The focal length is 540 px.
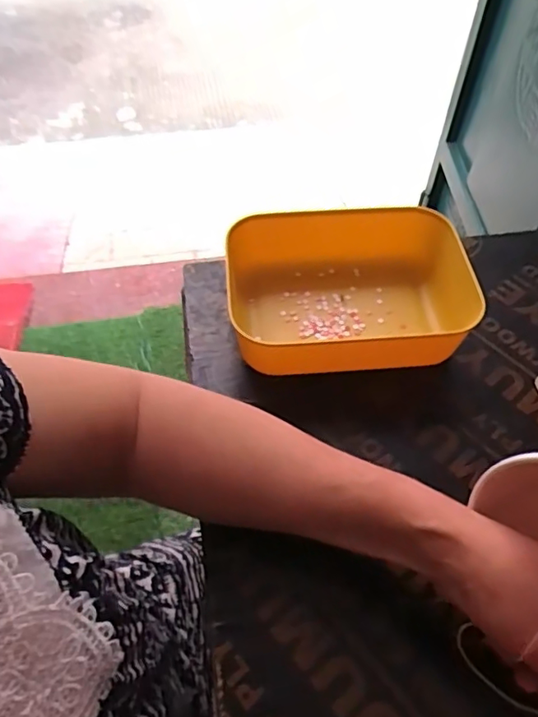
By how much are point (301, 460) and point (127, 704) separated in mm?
154

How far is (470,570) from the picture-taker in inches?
10.69

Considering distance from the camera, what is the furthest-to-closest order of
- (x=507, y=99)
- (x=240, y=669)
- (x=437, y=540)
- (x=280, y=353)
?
(x=507, y=99)
(x=280, y=353)
(x=240, y=669)
(x=437, y=540)

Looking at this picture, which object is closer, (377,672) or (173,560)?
(377,672)

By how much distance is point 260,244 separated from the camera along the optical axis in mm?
478

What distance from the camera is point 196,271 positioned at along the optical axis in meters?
0.50

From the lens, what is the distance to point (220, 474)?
1.065ft

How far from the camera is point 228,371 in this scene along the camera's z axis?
43.9 centimetres

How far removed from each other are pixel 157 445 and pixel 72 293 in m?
1.33

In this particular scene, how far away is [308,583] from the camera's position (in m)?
0.34

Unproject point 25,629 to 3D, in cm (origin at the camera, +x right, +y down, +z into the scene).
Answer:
(-10.1, 11.2, 22.6)

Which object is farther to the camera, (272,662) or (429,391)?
(429,391)

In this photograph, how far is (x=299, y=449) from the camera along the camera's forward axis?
1.058 feet

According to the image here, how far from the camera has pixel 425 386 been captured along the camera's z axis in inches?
16.99

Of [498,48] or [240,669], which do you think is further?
[498,48]

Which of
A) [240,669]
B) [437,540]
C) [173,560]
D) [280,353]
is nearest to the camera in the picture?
[437,540]

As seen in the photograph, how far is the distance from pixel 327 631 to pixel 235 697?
0.211ft

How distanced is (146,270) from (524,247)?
132.3cm

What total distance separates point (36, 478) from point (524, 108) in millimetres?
975

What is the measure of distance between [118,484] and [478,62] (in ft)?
3.94

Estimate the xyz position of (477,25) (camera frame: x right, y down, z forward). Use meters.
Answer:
(0.424, -0.678, 1.108)

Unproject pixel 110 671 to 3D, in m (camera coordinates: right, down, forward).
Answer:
(-0.076, 0.149, 0.260)

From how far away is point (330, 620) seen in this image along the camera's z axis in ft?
1.09
